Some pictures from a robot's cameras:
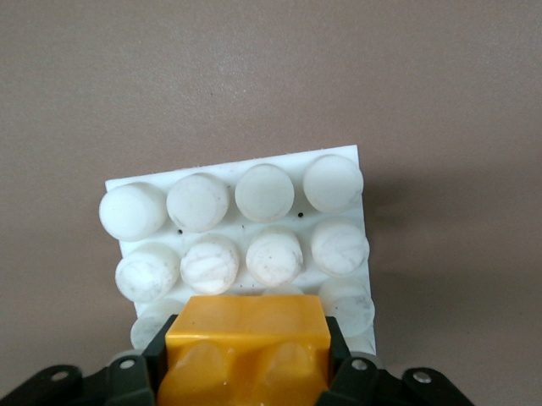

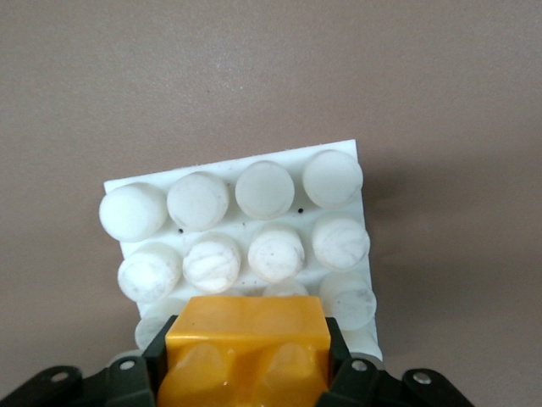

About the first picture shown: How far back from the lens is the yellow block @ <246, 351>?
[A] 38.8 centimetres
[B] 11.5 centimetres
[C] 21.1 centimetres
B

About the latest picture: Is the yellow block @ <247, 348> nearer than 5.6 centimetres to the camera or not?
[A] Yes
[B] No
B

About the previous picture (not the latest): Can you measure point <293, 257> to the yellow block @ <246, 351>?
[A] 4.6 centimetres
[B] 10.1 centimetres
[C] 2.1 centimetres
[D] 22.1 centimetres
A

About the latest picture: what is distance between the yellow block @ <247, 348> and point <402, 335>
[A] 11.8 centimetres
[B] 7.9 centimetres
A

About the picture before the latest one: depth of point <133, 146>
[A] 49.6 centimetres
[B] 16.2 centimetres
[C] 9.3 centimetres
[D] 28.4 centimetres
B

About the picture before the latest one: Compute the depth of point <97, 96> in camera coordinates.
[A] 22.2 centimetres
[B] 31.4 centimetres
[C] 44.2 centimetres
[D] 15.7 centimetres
D

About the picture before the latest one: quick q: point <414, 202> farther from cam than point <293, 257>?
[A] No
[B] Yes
B

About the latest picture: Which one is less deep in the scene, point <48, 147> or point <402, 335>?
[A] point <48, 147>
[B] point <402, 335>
A

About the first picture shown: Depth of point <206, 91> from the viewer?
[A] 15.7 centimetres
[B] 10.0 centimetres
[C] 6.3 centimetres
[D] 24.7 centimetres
A

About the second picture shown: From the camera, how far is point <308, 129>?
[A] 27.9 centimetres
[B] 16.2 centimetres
B

